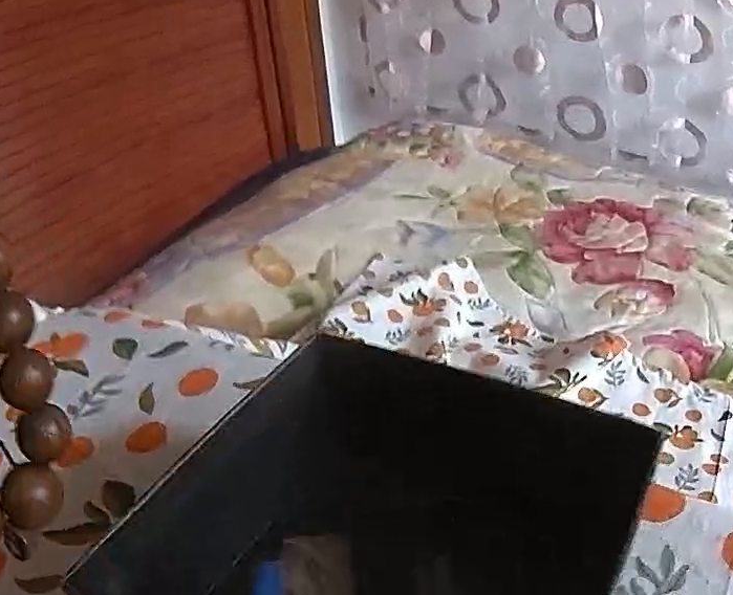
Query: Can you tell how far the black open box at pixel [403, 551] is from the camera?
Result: 20 centimetres.
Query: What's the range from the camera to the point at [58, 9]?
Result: Looks like 82 centimetres.
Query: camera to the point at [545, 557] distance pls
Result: Somewhere near 19 centimetres.
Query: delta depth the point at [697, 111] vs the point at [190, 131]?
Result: It's 56 centimetres deeper.
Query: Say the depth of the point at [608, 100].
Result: Depth: 181 centimetres.
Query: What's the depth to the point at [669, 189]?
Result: It's roughly 113 centimetres from the lens.
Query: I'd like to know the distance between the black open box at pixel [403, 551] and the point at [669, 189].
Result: My estimate is 113 centimetres.
